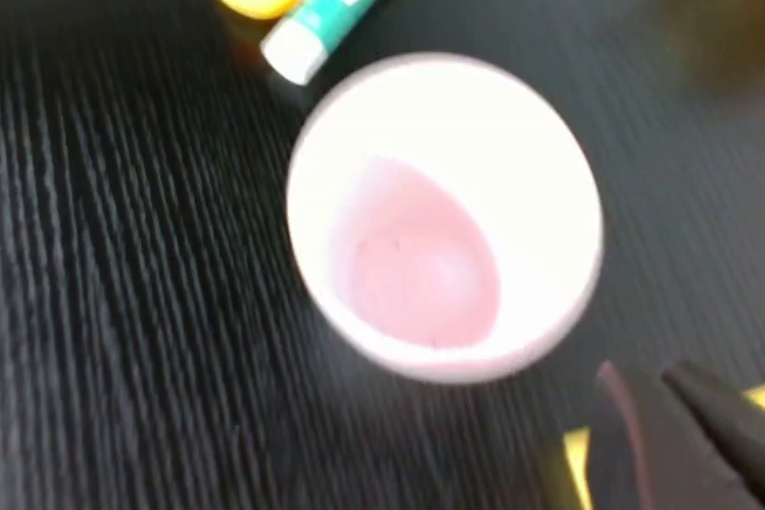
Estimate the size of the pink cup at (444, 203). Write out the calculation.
True span ≈ 12.9 cm
Endpoints: (444, 55), (444, 381)
Apparent span = 381 − 55 = 326 px
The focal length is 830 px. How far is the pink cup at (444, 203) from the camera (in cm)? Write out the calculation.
Distance = focal length × true span / apparent span = 830 × 12.9 / 326 = 32.8 cm
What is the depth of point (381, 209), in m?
0.320
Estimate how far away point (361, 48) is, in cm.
34.4
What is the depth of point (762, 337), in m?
0.303
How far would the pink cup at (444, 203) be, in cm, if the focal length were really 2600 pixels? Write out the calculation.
Distance = focal length × true span / apparent span = 2600 × 12.9 / 326 = 102.9 cm
